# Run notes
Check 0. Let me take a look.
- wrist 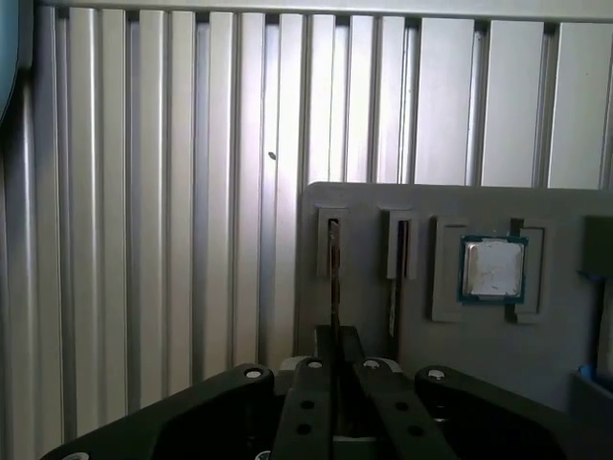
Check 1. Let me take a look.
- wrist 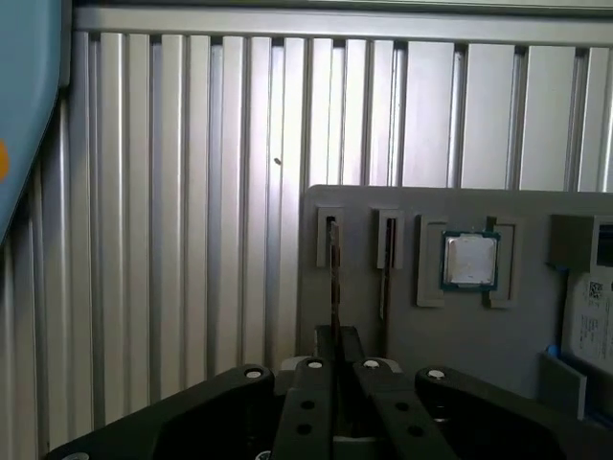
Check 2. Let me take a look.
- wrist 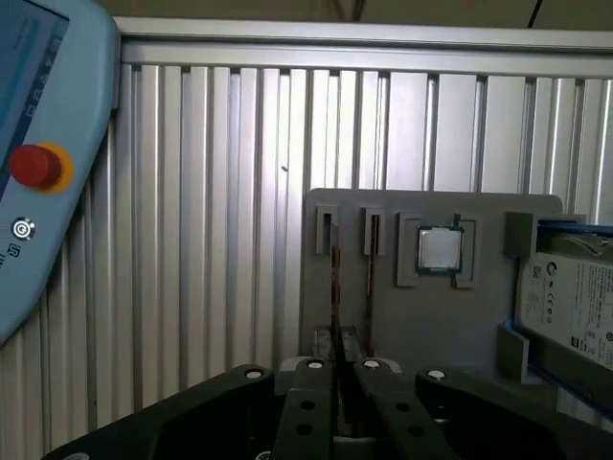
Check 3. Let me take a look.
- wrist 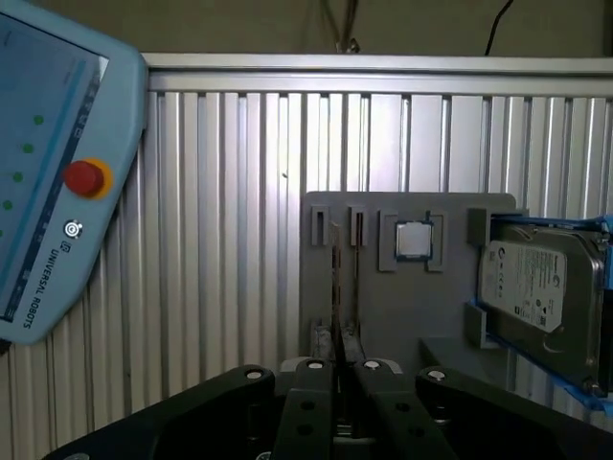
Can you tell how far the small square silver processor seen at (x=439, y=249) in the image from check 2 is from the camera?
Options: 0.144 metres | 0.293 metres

0.293 metres

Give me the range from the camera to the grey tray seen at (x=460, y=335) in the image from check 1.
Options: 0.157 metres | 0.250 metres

0.250 metres

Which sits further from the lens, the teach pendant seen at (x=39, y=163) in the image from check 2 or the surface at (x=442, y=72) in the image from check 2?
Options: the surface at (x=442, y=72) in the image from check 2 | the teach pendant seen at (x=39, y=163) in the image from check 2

the surface at (x=442, y=72) in the image from check 2

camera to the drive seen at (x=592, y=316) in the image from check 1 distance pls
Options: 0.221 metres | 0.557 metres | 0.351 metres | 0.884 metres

0.221 metres

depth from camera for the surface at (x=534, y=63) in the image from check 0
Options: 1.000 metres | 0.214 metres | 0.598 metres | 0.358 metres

0.214 metres

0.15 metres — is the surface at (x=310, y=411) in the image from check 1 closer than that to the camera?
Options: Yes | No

Yes

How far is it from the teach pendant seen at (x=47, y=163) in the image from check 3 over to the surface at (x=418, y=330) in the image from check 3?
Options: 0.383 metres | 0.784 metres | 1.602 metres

0.383 metres

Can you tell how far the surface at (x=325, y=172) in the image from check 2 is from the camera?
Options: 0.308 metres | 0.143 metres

0.308 metres

